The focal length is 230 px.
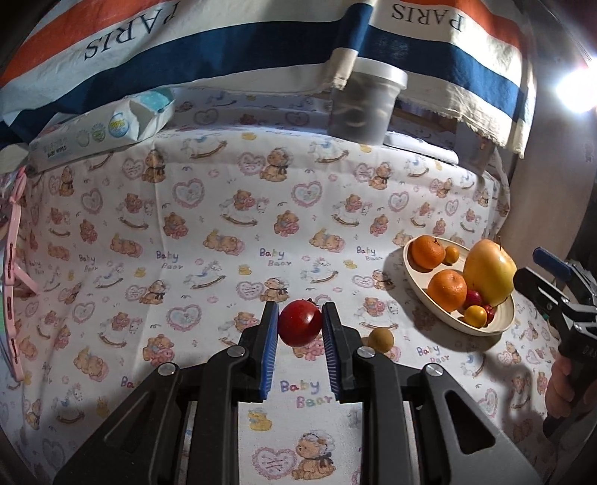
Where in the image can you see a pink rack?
[13,284]

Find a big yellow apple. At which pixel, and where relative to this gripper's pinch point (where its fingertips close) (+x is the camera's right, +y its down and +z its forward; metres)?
(489, 276), offset (0.237, -0.001, 0.076)

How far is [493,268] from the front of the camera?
0.668 ft

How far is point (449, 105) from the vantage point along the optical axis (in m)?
0.220

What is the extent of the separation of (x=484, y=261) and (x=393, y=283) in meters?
0.129

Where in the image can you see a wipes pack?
(101, 131)

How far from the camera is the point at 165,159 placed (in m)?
0.196

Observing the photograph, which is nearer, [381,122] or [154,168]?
[154,168]

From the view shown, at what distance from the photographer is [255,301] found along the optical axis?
0.224 m

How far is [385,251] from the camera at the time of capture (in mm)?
324

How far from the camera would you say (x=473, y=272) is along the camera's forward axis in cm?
23.1

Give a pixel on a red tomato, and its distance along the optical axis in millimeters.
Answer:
[299, 323], 113 millimeters

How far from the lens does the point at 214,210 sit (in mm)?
238

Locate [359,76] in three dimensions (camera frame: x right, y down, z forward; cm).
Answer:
(7.0, -19.2, 19.4)

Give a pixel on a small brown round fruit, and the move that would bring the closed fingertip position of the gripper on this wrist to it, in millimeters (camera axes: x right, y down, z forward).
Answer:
[381,338], offset (73, 43, 47)

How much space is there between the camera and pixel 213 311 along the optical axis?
0.205m

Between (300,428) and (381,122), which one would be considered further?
(381,122)

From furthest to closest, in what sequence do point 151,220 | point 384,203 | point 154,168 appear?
point 384,203
point 151,220
point 154,168

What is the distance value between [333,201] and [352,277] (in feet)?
0.308

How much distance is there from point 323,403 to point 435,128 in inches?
21.89

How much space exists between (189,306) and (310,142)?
21.1 cm

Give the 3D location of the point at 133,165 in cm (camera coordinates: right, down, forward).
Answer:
(-17.4, -8.8, 18.6)

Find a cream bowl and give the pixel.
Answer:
(496,324)
